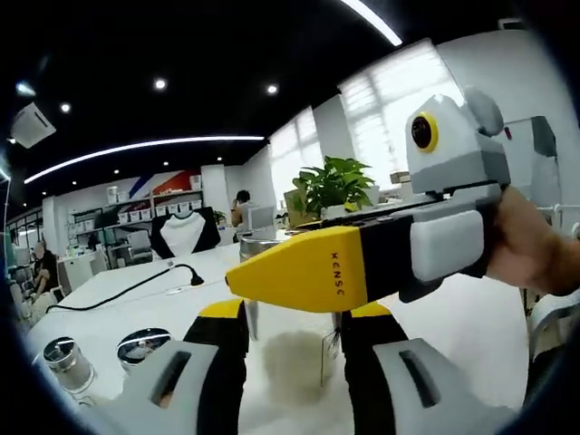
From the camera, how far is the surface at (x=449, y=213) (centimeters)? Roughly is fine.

Its depth is about 5 centimeters.

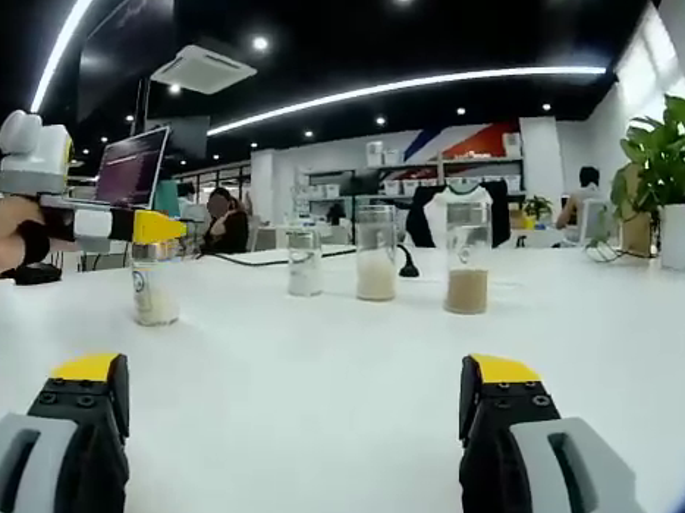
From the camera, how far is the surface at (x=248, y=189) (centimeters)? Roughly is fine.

Its depth is about 546 centimeters.

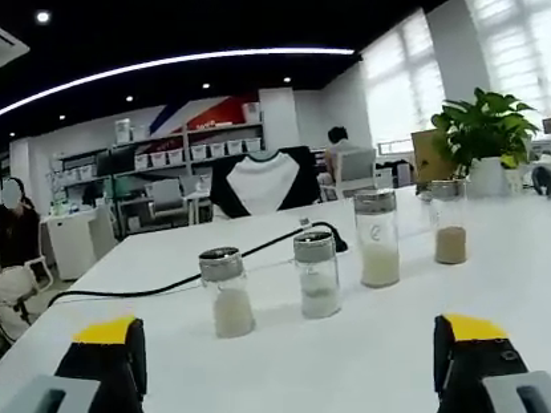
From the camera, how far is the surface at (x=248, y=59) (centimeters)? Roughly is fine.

Its depth is about 423 centimeters.

